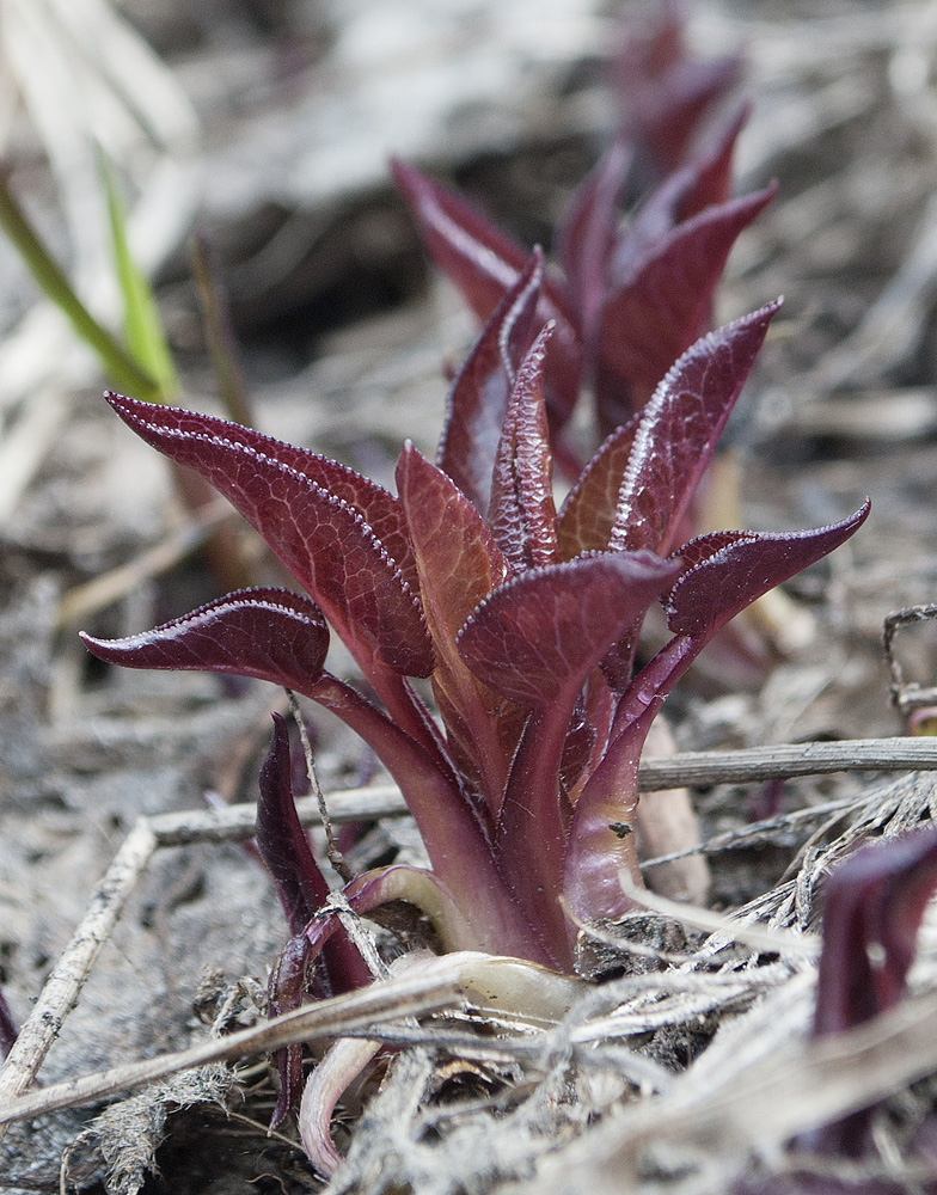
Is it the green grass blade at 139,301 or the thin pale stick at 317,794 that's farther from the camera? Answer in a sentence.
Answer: The green grass blade is deeper.
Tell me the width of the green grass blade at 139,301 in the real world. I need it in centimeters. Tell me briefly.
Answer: Just about 0.4 centimetres.
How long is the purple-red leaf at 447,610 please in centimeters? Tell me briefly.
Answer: Probably 3.5 centimetres.
